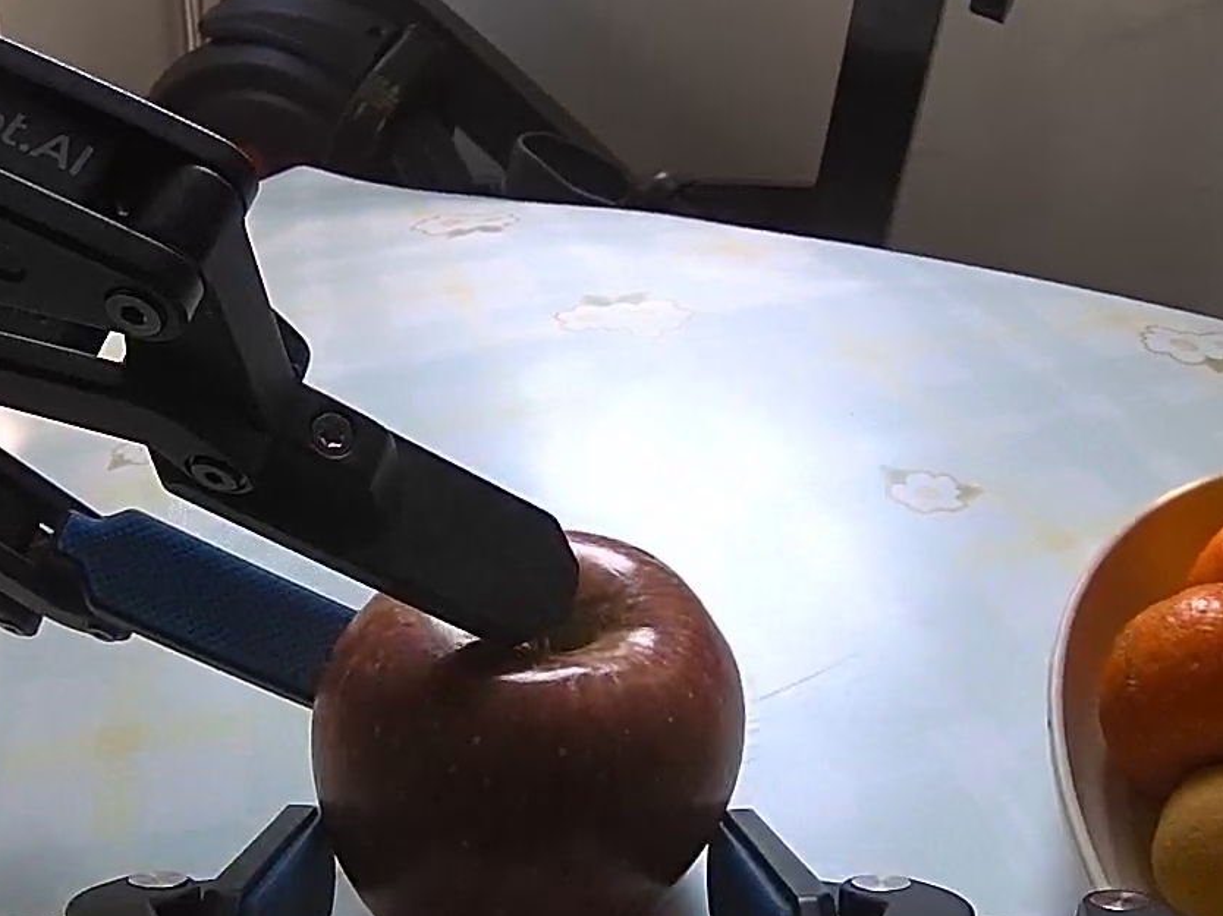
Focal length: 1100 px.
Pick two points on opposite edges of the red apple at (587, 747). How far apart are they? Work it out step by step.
Actual span ≈ 5.1 cm
Edges: (329, 831), (742, 697)
Span in pixels = √((742 − 329)² + (831 − 697)²) = 434 px
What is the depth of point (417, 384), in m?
0.334
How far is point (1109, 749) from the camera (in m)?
0.161
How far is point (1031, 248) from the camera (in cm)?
90.6
